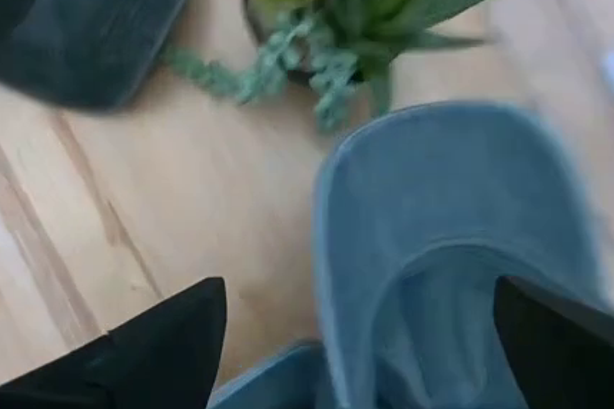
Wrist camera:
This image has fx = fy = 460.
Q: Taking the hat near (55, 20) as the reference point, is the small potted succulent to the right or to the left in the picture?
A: Right.
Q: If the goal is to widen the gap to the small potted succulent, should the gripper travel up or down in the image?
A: Down.
